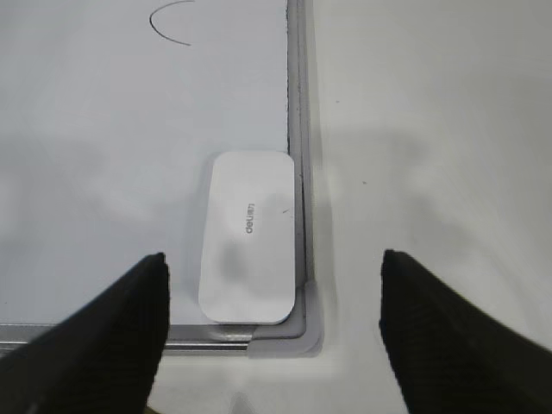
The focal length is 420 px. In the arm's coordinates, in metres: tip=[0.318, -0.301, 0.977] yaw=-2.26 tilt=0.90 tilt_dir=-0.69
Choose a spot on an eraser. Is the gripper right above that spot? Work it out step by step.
Eraser: at (250, 250)
Going straight down, the gripper lands at: (269, 351)
Offset right in the picture: about -0.012 m
Offset up in the picture: about 0.059 m
Picture right, in the arm's axes = (cos(yaw), sin(yaw)) = (cos(-2.26), sin(-2.26)) = (-0.636, -0.772)
Picture up, in the arm's axes = (-sin(yaw), cos(yaw)) = (0.772, -0.636)
Move = offset right * picture right + offset up * picture up = -0.012 * (-0.636, -0.772) + 0.059 * (0.772, -0.636) = (0.053, -0.028) m
Target = tip + move = (0.318, -0.301) + (0.053, -0.028) = (0.371, -0.329) m
Length of the move = sqrt(0.053^2 + (-0.028)^2) = 0.060 m
Lined up (within 0.02 m)? 0.060 >= 0.02, so no
